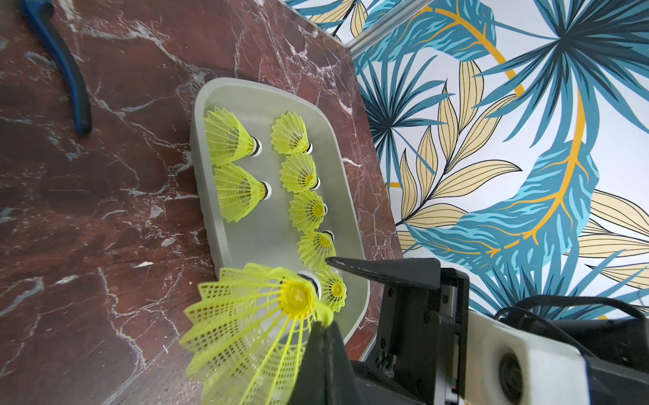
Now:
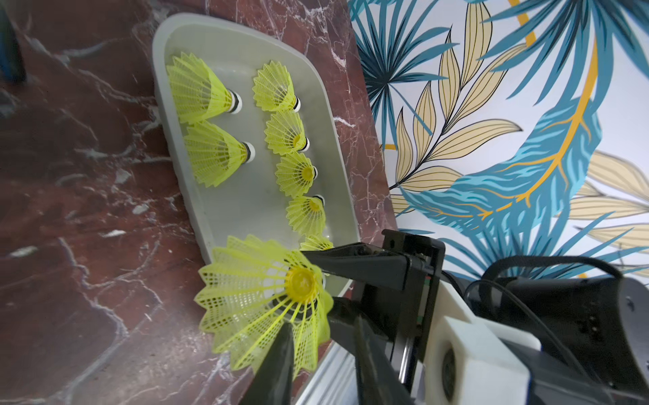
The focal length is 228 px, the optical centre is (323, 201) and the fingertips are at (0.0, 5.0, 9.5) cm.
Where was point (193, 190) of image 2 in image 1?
[219, 224]
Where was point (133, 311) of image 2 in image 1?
[153, 341]
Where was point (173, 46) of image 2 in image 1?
[209, 102]
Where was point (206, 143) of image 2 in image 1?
[229, 182]
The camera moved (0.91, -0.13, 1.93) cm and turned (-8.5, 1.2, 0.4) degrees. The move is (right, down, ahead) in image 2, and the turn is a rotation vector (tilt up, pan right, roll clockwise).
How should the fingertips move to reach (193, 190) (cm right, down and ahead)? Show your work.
Same point in image 1: (219, 224)
Lens distortion: small
Without the rotation = (219, 224) rotated by (8.5, -1.2, -0.4) degrees = (214, 191)
Shift in x = 214 - 193 = 21 px
Pixels from centre = 214 - 323 = -109 px
Depth = (focal length * move right - pixels from centre * move ahead) / shift = (228 * 0.91 - (-109) * 1.93) / 21 = (207.48 - (-210.37)) / 21 = 417.85 / 21 = 19.9 cm
Right of the camera = (x - centre x) * depth / focal length = (193 - 323) * 19.9 / 228 = -11.3 cm
Down from the camera = (y - centre y) * depth / focal length = (190 - 201) * 19.9 / 228 = -1.0 cm
Offset = (right, down, depth) - fingertips = (-11.3, -1.0, 19.9) - (0.0, 5.0, 9.5) = (-11.3, -6.0, 10.4) cm
Between the fingers? no
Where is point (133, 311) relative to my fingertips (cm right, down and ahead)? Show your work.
Same point in image 1: (153, 341)
Lens distortion: small
Without the rotation = (153, 341) rotated by (8.5, -1.2, -0.4) degrees = (159, 301)
Shift in x = 159 - 133 = 26 px
Pixels from centre = 159 - 323 = -164 px
Depth = (focal length * move right - pixels from centre * move ahead) / shift = (228 * 0.91 - (-164) * 1.93) / 26 = (207.48 - (-316.52)) / 26 = 524 / 26 = 20.2 cm
Right of the camera ~ -16.9 cm
Down from the camera ~ 9.1 cm
Offset = (right, down, depth) - fingertips = (-16.9, 9.1, 20.2) - (0.0, 5.0, 9.5) = (-16.9, 4.1, 10.7) cm
Between the fingers? no
